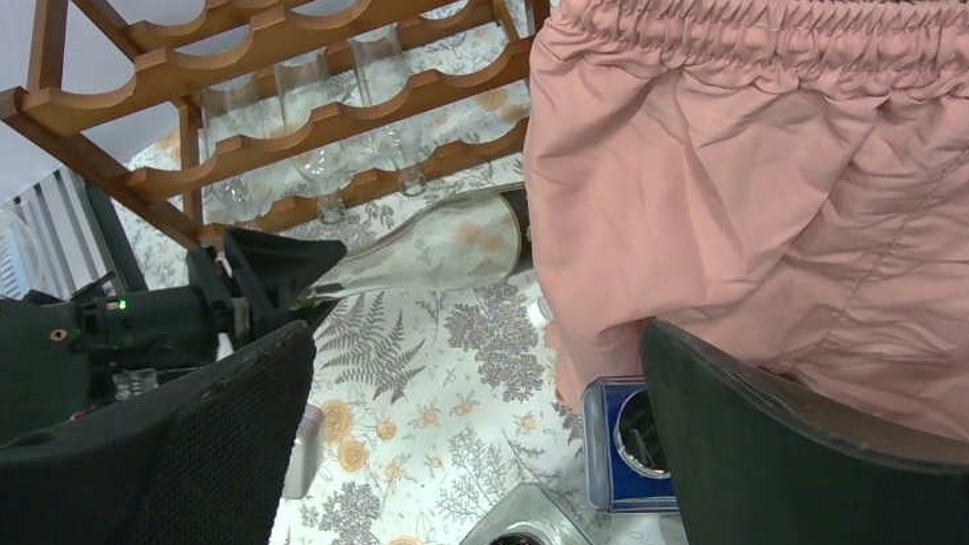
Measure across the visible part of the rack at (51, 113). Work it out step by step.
True span ≈ 38.7 cm
Opposite edges: (4, 91), (484, 91)
Apparent span = 484 - 4 = 480 px
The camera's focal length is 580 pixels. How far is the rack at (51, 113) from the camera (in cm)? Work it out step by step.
Distance = focal length · true span / apparent span = 580 · 38.7 / 480 = 46.8 cm
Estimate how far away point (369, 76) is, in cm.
73.4
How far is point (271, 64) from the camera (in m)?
0.463
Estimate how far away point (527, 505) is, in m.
0.328
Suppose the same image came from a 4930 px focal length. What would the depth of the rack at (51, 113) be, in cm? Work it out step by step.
Distance = focal length · true span / apparent span = 4930 · 38.7 / 480 = 397.5 cm
